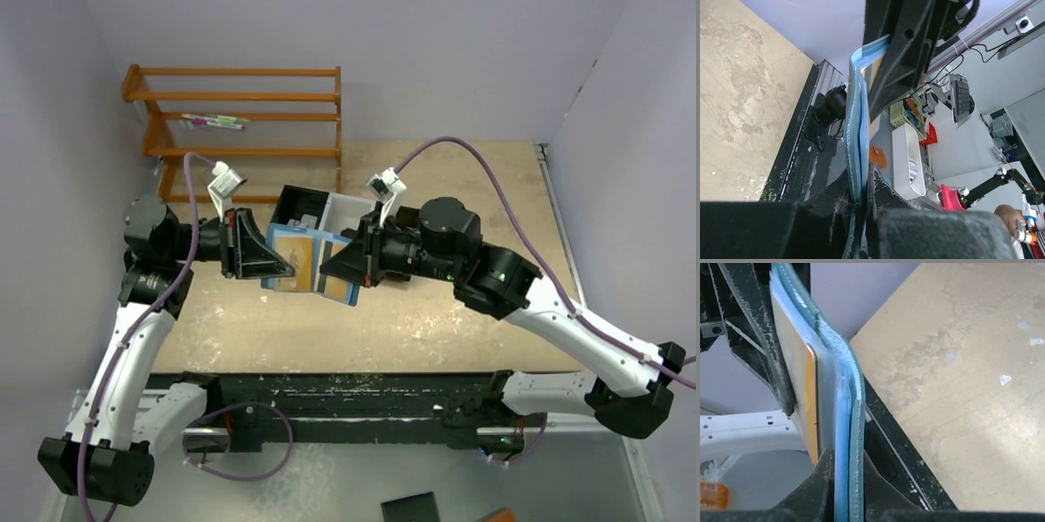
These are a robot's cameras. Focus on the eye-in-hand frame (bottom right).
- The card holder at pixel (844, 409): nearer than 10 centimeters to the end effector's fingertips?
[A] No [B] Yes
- [B]
